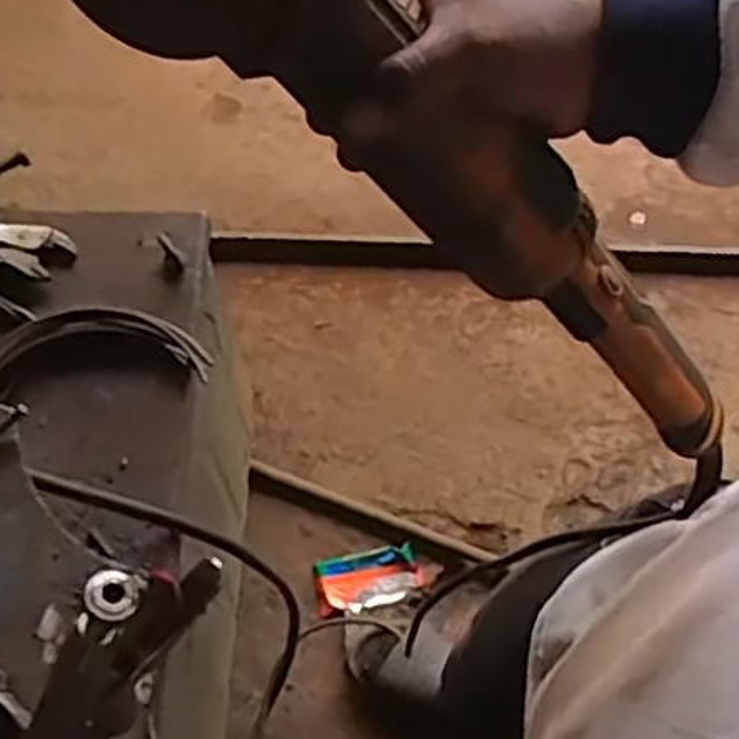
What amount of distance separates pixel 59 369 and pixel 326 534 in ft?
1.812

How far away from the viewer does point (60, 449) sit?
83.5cm

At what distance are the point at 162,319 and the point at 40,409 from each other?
13.2cm

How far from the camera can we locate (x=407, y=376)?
1403 mm

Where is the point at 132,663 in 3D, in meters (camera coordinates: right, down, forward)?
(-0.084, 0.104, 0.353)

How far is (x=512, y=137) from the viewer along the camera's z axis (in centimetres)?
40.6

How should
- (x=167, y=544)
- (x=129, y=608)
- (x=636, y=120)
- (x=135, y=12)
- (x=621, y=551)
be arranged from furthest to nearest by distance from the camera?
(x=167, y=544)
(x=621, y=551)
(x=636, y=120)
(x=135, y=12)
(x=129, y=608)

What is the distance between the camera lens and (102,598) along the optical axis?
0.951 ft

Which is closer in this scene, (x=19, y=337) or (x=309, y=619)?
(x=19, y=337)

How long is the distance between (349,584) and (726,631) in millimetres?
1018

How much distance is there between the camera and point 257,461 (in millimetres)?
1352

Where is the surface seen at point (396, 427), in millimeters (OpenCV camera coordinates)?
(36, 80, 1379)

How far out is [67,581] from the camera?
1.565 feet

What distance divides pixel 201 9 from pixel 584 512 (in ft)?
3.549

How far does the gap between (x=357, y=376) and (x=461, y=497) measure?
224 mm

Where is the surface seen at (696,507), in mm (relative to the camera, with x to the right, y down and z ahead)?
(164, 69, 506)

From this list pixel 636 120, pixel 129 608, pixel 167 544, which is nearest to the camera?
pixel 129 608

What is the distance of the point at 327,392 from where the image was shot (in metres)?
1.397

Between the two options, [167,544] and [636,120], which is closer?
[636,120]

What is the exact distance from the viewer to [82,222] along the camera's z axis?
900 mm

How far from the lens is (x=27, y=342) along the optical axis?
0.848 m

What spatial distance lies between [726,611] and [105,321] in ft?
2.172

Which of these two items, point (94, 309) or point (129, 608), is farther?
point (94, 309)
